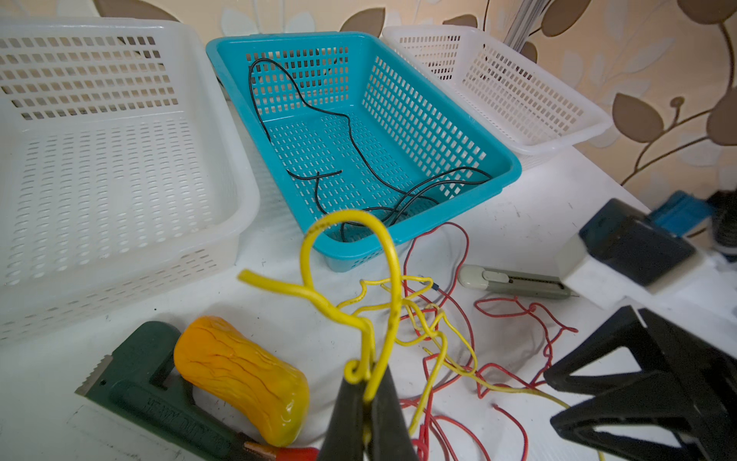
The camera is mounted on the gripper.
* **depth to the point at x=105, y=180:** 30.5 centimeters
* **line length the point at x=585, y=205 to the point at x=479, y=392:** 38.4 centimeters
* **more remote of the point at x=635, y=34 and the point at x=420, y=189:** the point at x=635, y=34
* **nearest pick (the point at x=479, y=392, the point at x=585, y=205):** the point at x=479, y=392
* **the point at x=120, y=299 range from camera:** 21.2 centimeters
